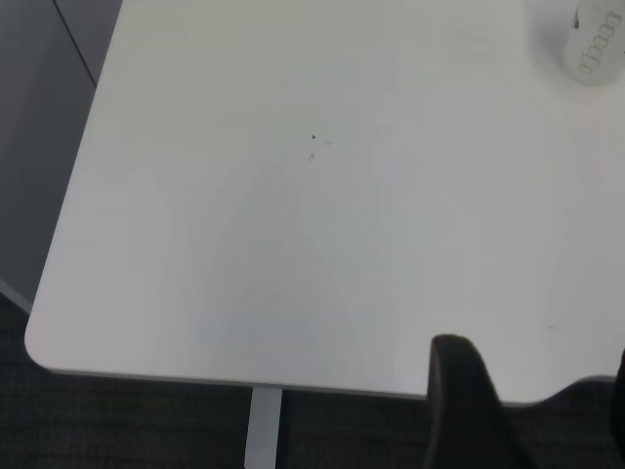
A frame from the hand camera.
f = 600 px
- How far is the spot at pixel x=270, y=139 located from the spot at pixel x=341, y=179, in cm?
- Roughly 8.1 centimeters.
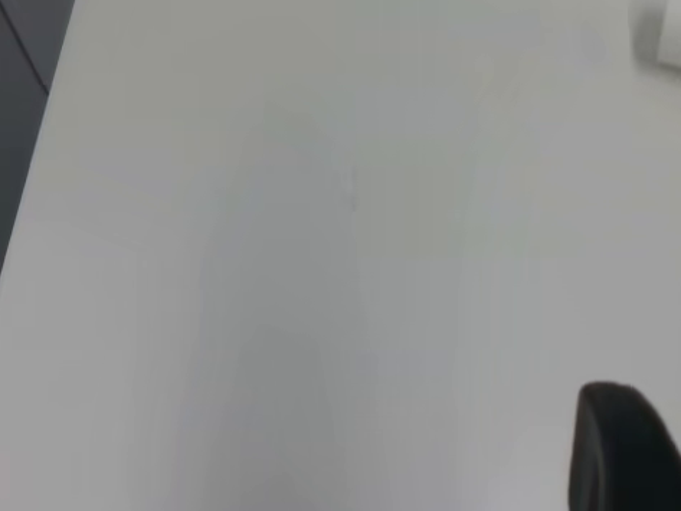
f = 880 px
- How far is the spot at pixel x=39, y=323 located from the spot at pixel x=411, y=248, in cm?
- Roughly 23.6 centimeters.
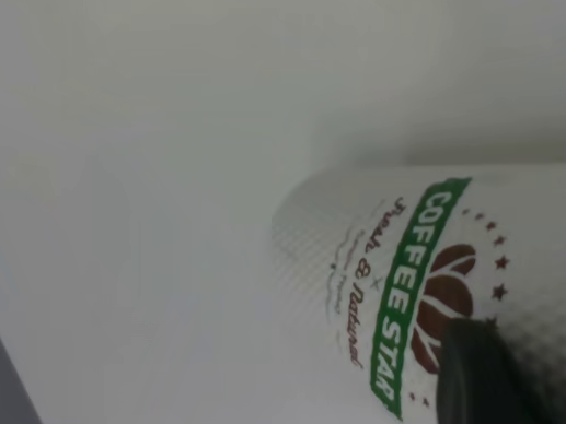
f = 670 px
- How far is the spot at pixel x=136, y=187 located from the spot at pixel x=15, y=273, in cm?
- Roughly 17.9 centimeters.
